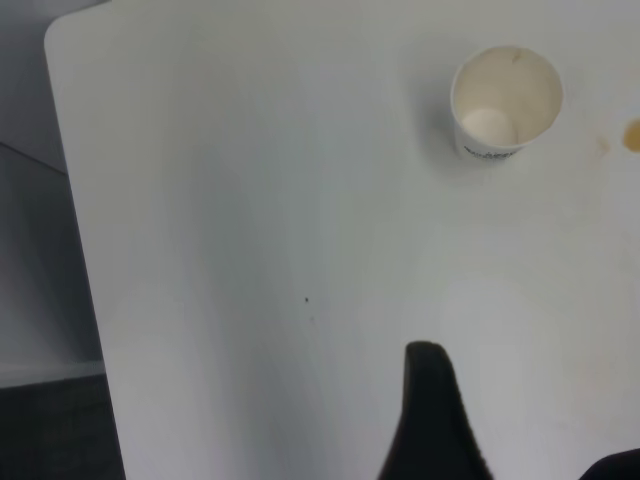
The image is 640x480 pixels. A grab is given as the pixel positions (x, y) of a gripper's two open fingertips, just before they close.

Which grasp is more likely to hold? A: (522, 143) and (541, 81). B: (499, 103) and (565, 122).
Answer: B

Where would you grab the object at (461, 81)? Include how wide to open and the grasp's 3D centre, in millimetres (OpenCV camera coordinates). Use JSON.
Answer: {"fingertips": [[530, 155], [566, 80]], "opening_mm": 72, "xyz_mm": [188, -110, 523]}

